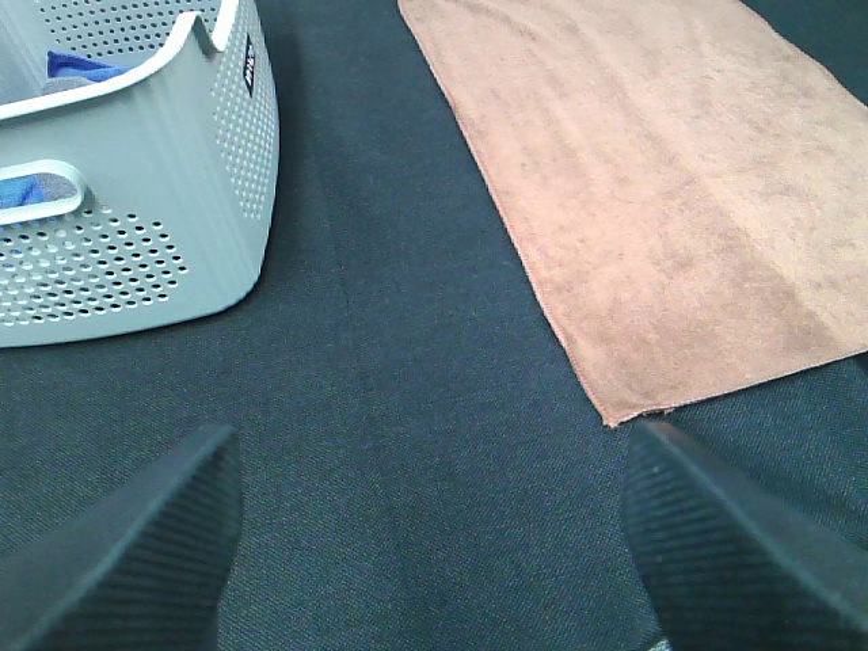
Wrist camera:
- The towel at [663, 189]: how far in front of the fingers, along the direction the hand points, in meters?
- approximately 0.400 m
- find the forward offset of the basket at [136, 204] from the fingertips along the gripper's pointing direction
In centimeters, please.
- approximately 26.3 cm
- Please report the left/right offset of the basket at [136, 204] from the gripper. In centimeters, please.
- 15.8 cm to the left
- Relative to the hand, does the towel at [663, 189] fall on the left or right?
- right
